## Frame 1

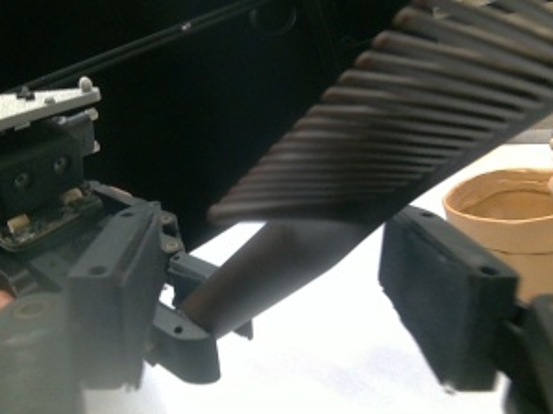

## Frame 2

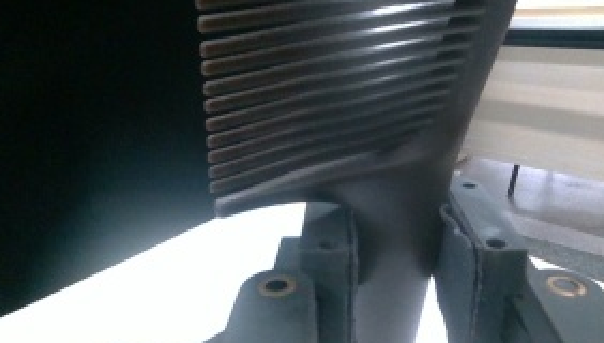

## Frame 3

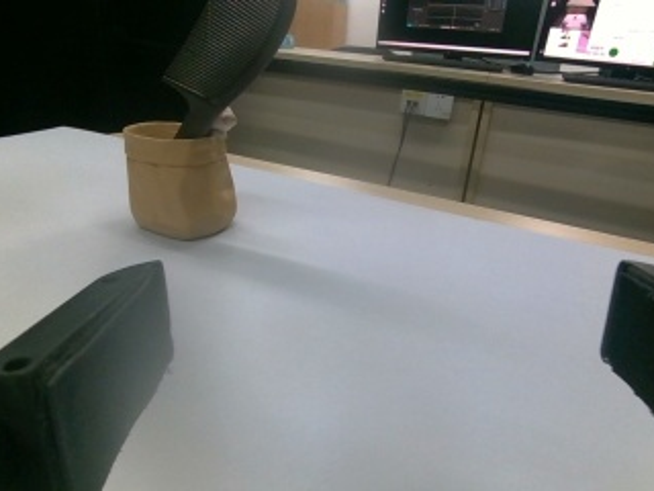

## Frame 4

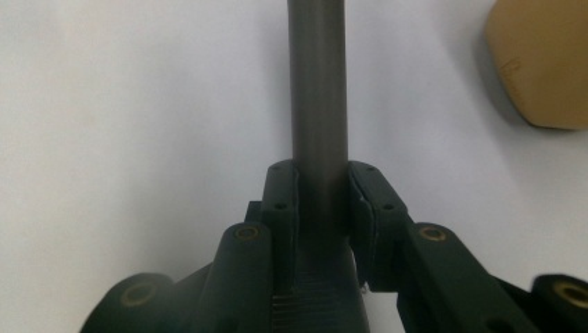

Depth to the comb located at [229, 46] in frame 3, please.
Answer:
29.3 cm
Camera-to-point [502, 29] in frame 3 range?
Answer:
158.9 cm
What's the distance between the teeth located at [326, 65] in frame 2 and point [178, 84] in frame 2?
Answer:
109.6 cm
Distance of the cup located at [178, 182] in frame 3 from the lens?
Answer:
33.1 cm
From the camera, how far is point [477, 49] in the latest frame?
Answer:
15.0 cm
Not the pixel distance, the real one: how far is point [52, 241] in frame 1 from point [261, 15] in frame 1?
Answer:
126.8 cm
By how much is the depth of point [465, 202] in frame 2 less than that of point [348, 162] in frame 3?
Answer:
157.1 cm
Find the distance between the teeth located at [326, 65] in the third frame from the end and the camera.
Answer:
7.3 cm
